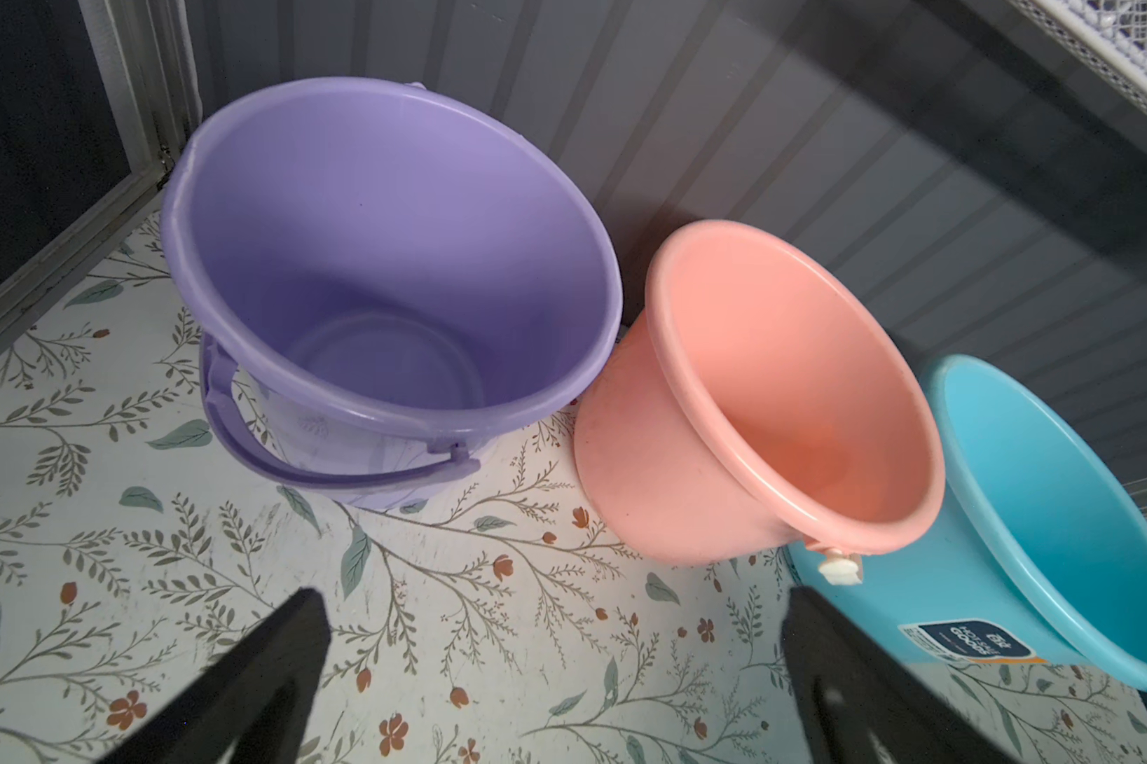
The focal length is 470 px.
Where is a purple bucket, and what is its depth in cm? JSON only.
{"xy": [389, 251], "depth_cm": 34.4}
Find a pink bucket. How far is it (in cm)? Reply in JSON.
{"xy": [790, 388], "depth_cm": 39.1}
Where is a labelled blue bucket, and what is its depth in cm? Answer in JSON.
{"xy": [1058, 529], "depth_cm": 38.7}
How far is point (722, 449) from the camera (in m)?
0.228
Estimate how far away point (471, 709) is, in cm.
28.3
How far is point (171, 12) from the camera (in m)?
0.357
